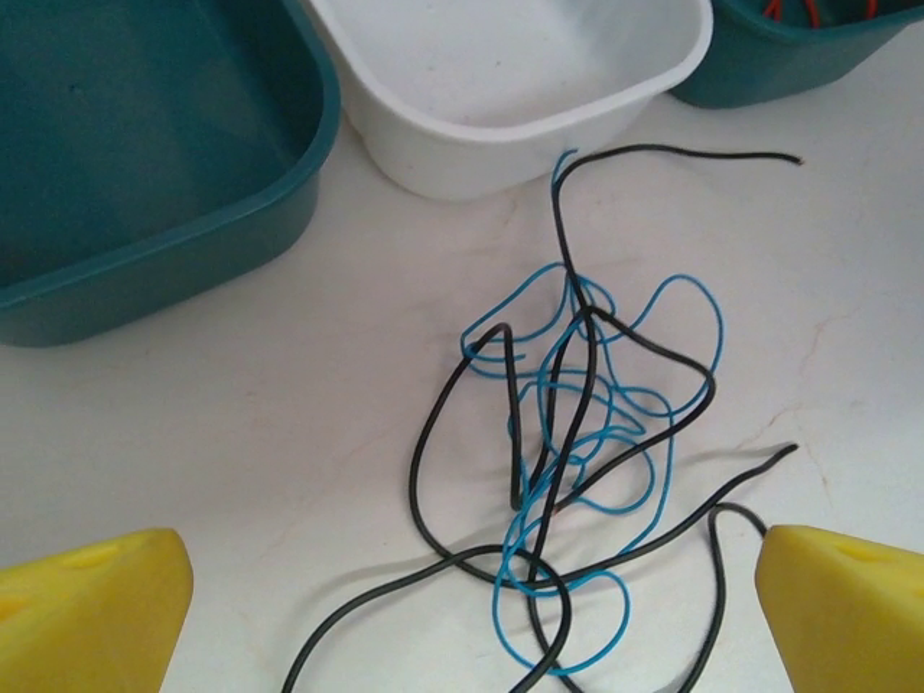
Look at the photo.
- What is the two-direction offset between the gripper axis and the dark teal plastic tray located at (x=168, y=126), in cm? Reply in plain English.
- In the gripper's own frame, pointing the fingers straight at the dark teal plastic tray located at (x=168, y=126) calls for a shift of 13.1 cm left and 5.2 cm up.
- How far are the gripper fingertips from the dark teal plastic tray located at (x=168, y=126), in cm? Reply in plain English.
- The dark teal plastic tray located at (x=168, y=126) is located 23.8 cm from the end effector's fingertips.
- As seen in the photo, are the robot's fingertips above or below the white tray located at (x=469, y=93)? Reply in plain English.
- In the photo, the robot's fingertips are below the white tray located at (x=469, y=93).
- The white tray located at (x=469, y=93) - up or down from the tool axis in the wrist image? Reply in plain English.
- To aim directly at the white tray located at (x=469, y=93), the end effector must shift, in its own camera frame, up.
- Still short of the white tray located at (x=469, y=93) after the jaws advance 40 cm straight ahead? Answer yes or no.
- No
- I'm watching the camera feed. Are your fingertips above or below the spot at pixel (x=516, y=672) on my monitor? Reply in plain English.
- The fingertips appear above the spot at pixel (x=516, y=672) in the image.
